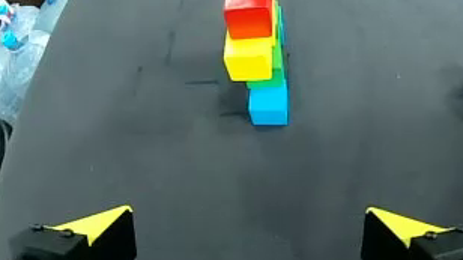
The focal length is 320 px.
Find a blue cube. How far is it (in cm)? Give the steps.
Pixel: (268, 101)
Opposite edges: (248, 102), (287, 102)
Size in pixels = 287 - 248 = 39 px
Actual size: about 3.2 cm
Depth = focal length * actual size / size in pixels = 320 * 3.2 / 39 = 26.3 cm
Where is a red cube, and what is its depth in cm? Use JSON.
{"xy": [248, 8], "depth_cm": 19.9}
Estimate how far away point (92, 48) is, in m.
0.377
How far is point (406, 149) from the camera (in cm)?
25.0
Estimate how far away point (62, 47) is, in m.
0.392
